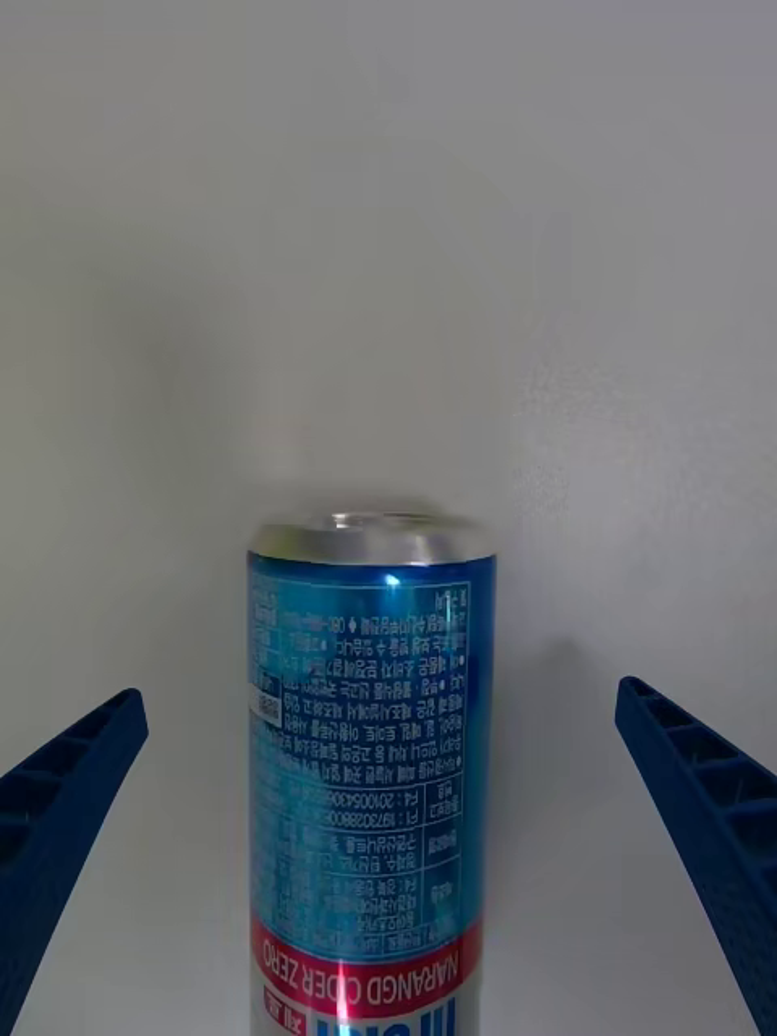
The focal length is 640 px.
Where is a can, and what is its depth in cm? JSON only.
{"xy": [369, 777], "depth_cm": 11.5}
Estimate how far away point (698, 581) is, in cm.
15.3
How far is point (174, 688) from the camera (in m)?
0.166
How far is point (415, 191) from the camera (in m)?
0.154
